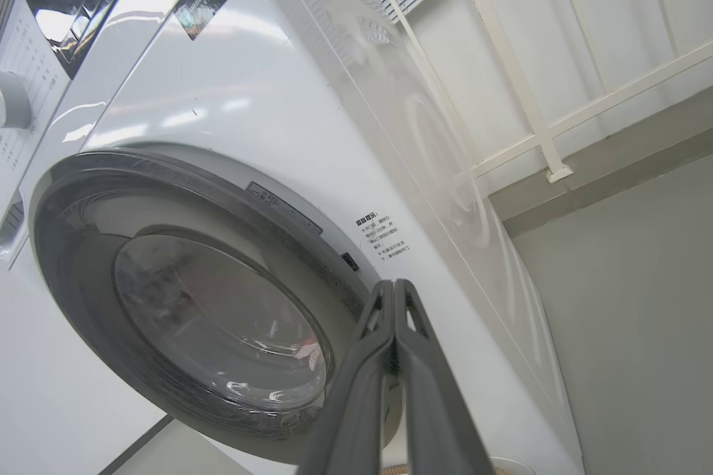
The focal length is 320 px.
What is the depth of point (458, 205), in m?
0.41
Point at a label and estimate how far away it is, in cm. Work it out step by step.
Pixel: (380, 229)
Endpoints: (369, 214), (397, 255)
Span in pixels = √((397 - 369)² + (255 - 214)²) = 50 px
Physical span ≈ 4.5 cm
Distance = focal length · physical span / span in pixels = 320 · 4.5 / 50 = 28.8 cm
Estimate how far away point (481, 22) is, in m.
0.91
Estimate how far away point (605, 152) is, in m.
0.95
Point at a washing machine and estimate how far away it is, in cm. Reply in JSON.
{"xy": [216, 165], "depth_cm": 26.6}
